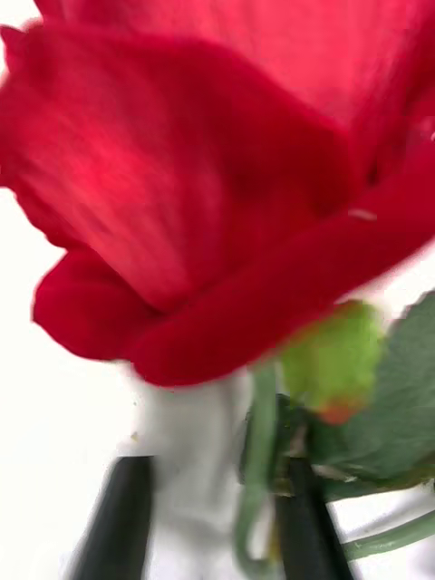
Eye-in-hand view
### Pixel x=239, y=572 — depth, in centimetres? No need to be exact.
Approximately 11 centimetres.

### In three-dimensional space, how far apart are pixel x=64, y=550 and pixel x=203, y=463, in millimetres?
Approximately 50 millimetres.

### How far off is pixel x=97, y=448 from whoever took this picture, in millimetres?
Approximately 104 millimetres.

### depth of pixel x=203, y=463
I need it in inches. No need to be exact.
Approximately 4 inches.

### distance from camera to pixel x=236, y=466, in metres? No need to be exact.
Approximately 0.11 metres.

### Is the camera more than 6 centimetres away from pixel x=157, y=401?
Yes.

